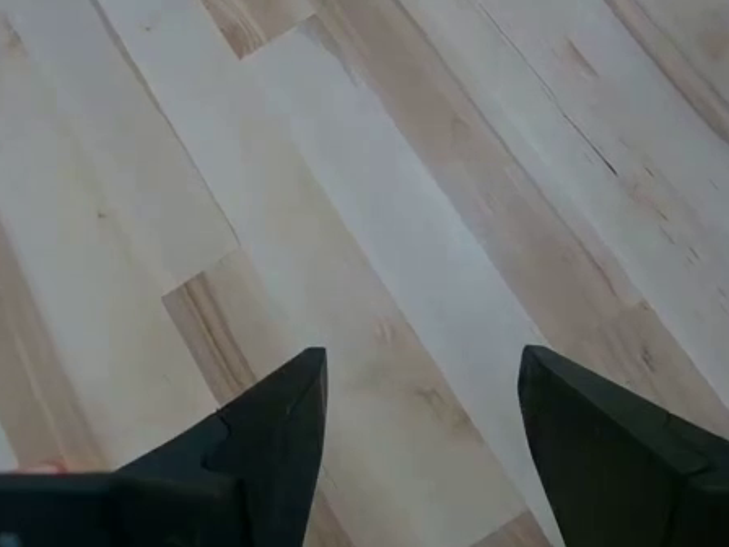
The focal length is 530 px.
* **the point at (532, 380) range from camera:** 9.7 cm
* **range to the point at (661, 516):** 6.0 cm
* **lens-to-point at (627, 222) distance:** 22.1 cm
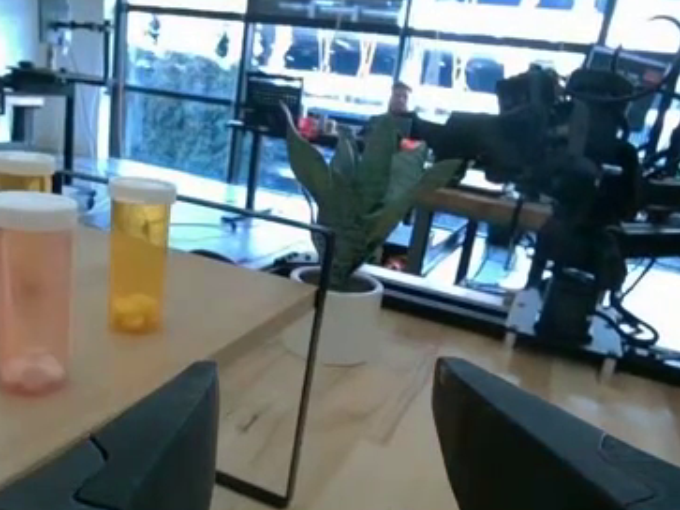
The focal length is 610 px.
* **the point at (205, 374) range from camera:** 9.6 cm
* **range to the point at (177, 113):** 462.9 cm
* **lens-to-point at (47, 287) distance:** 18.2 cm
